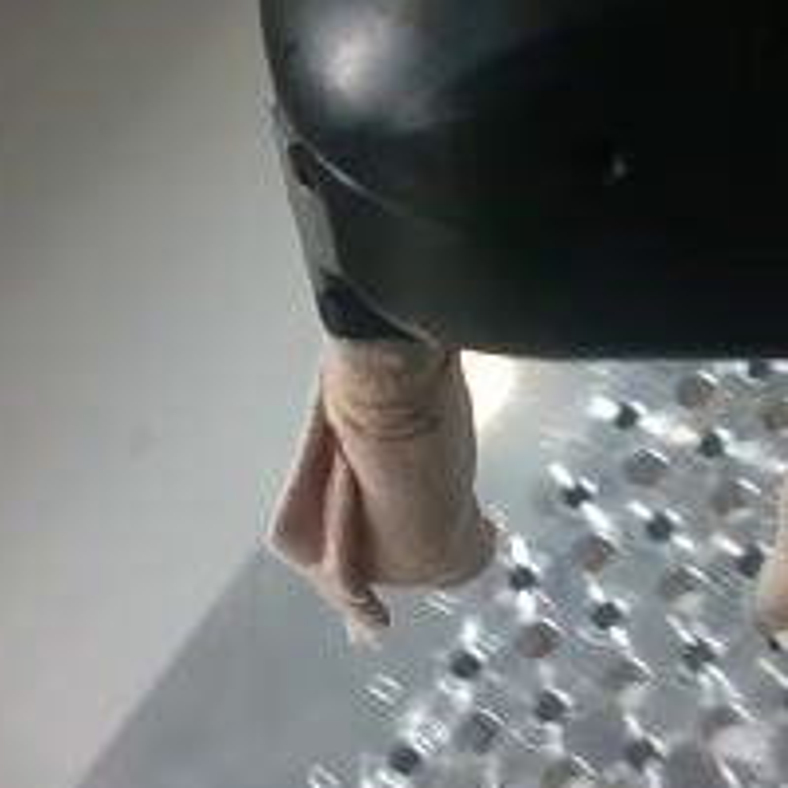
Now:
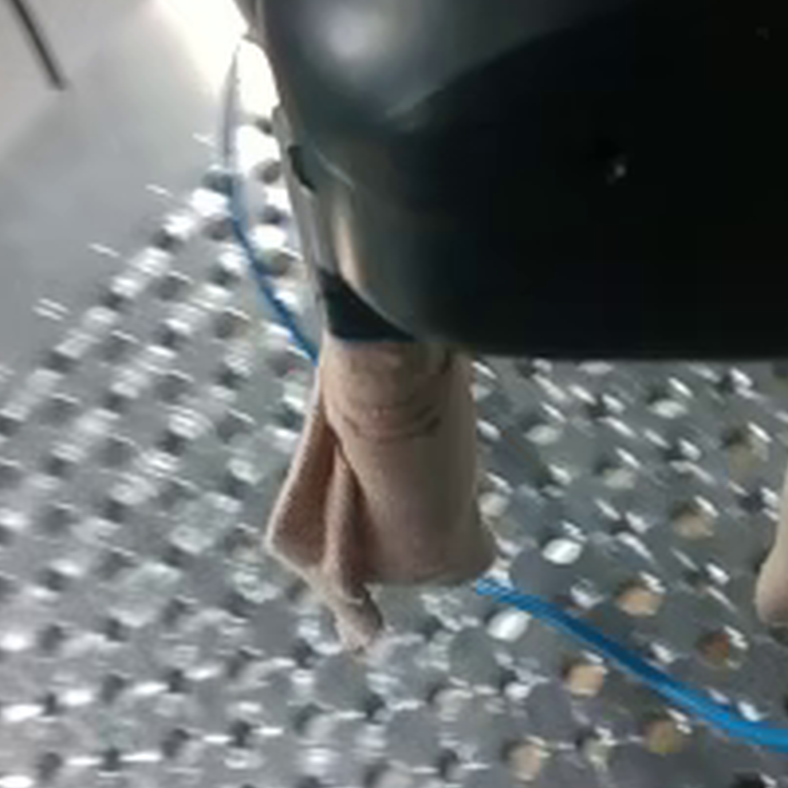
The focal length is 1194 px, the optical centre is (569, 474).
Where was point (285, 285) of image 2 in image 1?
out of view
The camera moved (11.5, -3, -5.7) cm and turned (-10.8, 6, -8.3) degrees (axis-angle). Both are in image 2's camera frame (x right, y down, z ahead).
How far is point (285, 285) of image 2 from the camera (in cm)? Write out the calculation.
In image 1: out of view, so can't triangulate
Depth ≈ 28.9 cm
